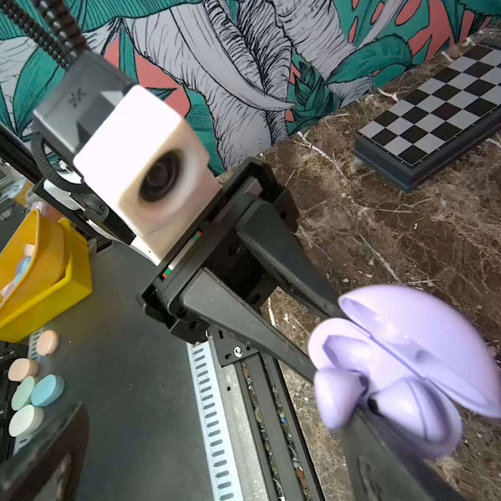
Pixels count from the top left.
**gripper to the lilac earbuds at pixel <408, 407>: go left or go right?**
right

